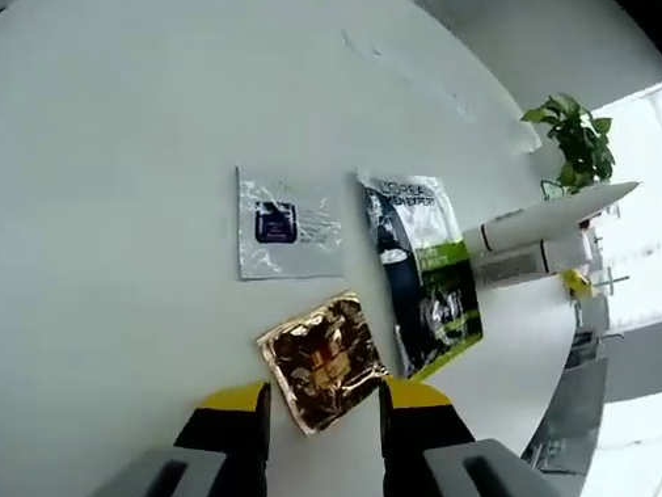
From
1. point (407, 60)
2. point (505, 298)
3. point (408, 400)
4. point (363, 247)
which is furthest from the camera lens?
point (407, 60)

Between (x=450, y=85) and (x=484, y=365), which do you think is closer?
(x=484, y=365)

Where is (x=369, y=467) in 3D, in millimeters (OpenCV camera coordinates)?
(25, 134, 130)

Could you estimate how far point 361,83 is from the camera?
0.23 metres

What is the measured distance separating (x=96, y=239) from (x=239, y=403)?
0.297 ft

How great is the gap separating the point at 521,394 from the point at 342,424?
1.024ft

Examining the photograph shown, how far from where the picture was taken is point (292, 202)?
0.15m

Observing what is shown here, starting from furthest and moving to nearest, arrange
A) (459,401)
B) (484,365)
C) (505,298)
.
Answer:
(505,298)
(484,365)
(459,401)

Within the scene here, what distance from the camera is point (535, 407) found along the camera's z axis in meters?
0.31

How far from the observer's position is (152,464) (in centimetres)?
4.2

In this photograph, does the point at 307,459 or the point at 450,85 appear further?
the point at 450,85

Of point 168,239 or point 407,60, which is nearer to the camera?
point 168,239

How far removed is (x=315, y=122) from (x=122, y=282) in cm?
15.2

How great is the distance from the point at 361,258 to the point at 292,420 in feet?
0.33

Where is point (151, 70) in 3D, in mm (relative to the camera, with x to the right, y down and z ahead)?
(-108, -111, 116)

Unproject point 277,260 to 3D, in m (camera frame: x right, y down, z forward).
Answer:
(-0.027, 0.006, 0.135)

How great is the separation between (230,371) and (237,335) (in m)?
0.02

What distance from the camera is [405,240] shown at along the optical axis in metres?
0.19

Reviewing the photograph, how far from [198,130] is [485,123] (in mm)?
526

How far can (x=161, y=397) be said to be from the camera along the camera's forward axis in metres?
0.09

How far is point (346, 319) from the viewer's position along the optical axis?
0.487 ft

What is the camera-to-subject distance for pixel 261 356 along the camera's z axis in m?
0.12

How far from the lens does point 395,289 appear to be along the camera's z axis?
17.0 centimetres
